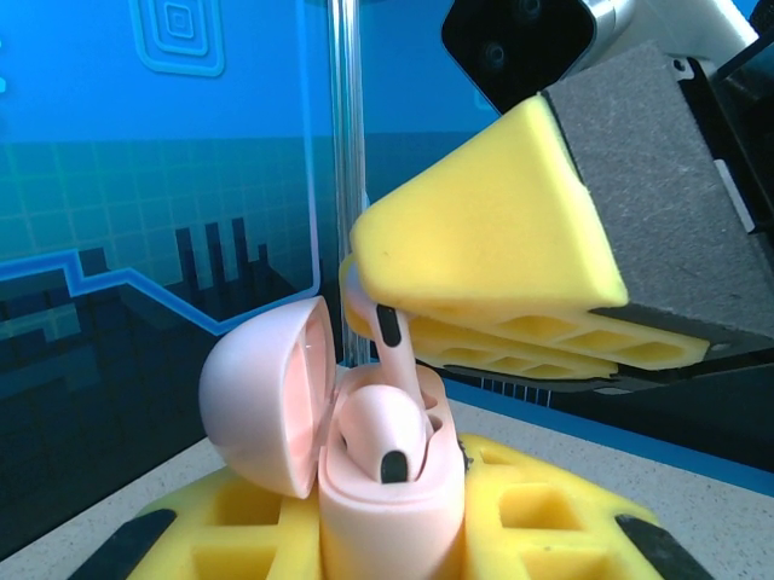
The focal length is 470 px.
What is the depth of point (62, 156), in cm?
46.8
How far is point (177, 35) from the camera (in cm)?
54.5
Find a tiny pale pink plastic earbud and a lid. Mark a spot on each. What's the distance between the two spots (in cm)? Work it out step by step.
Tiny pale pink plastic earbud: pixel (380, 419), depth ≈ 6.1 cm
Lid: pixel (270, 371), depth ≈ 6.0 cm
Gap in the image plane ≈ 1.5 cm
Depth gap = 6.1 - 6.0 = 0.1 cm
Distance = √(gap in the image plane² + depth gap²) = √(1.5² + 0.1²) = 1.5 cm
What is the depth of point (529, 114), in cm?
7.0
